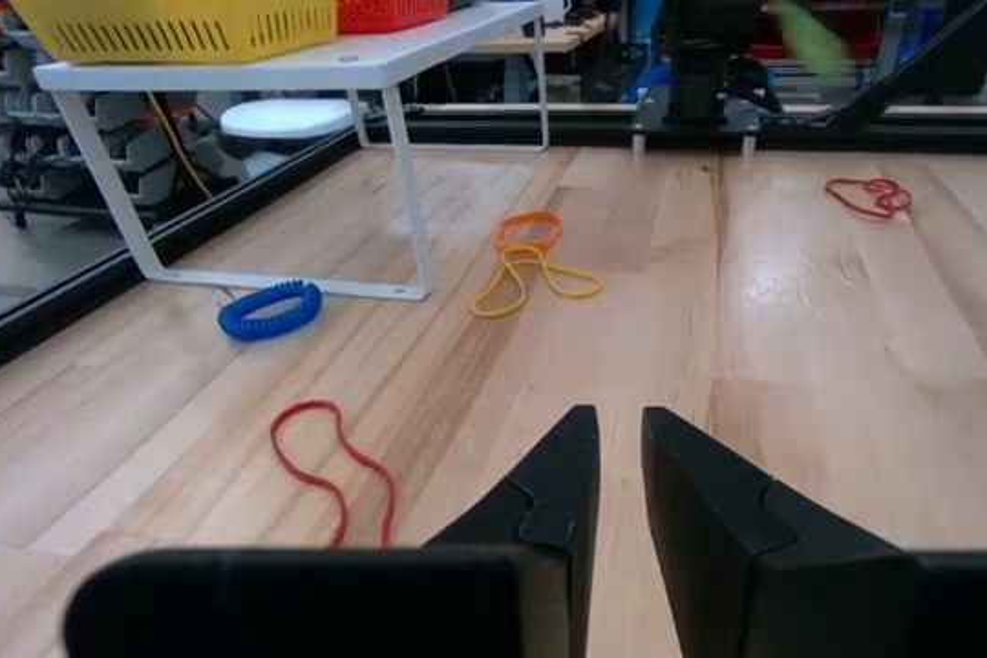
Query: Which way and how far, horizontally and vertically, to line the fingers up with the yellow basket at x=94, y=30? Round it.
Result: left 0.26 m / up 0.10 m
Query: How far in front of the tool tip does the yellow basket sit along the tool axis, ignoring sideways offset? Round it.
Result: about 0.24 m
